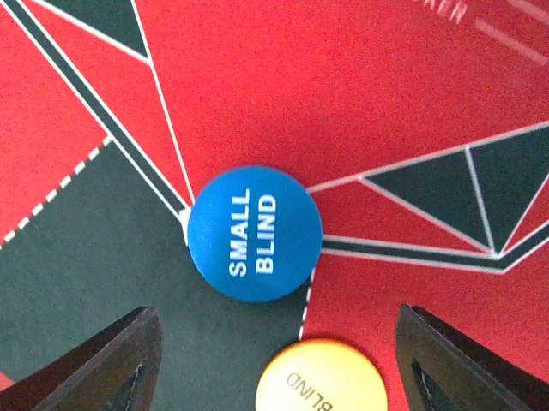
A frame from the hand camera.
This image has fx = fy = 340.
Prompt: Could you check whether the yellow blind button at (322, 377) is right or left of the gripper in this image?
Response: right

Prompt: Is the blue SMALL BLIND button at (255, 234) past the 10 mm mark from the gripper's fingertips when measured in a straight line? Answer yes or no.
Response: yes

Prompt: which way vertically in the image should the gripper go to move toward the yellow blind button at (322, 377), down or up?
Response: down

